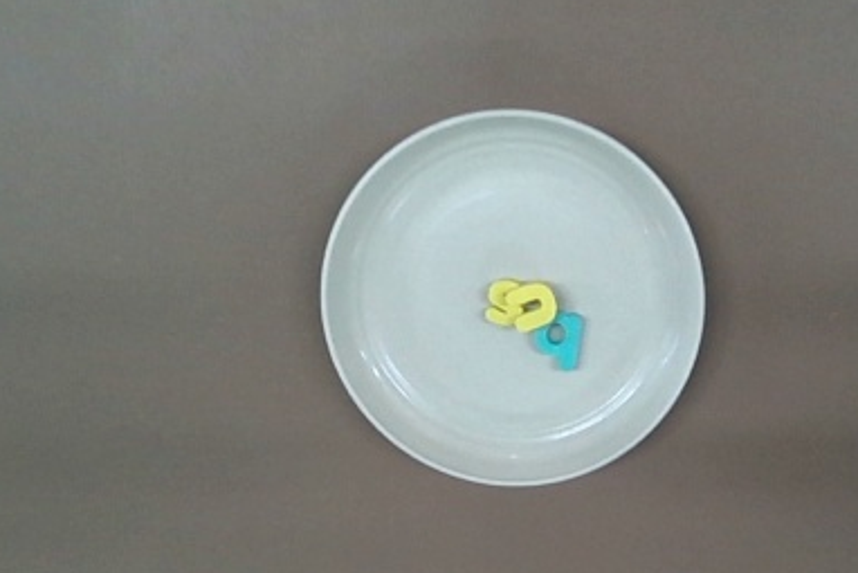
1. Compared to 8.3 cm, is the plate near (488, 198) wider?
Yes
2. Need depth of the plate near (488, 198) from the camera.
0.455 m
